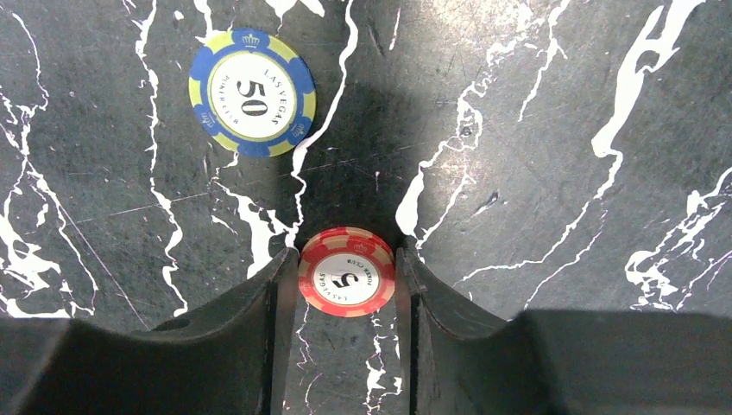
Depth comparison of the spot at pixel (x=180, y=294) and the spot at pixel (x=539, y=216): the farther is the spot at pixel (x=180, y=294).
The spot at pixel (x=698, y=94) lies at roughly 118mm from the camera.
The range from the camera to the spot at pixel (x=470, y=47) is 112mm.
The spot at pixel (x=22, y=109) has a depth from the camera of 123mm.
